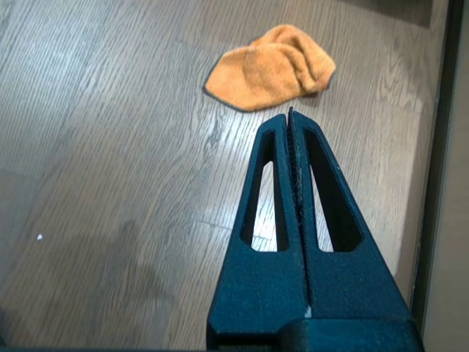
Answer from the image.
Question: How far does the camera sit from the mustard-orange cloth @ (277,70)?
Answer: 690 millimeters.

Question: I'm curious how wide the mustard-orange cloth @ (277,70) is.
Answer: 125 millimeters.

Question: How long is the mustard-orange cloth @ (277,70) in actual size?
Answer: 221 millimeters.

